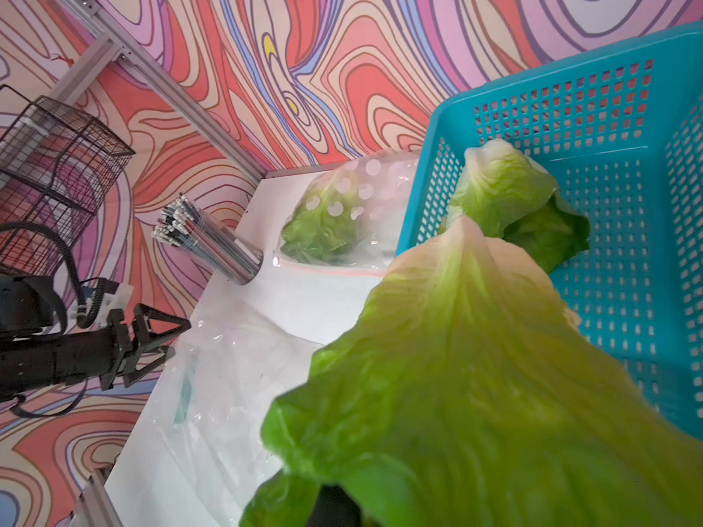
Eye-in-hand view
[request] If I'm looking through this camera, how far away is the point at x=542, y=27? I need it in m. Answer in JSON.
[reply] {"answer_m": 0.335}
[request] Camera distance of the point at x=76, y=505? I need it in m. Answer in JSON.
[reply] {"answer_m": 0.590}
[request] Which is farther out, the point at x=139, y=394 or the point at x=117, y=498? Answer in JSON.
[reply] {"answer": "point at x=139, y=394"}
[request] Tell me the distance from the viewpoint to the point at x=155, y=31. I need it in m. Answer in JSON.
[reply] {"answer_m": 0.569}
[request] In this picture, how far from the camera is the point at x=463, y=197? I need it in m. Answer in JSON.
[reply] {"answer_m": 0.341}
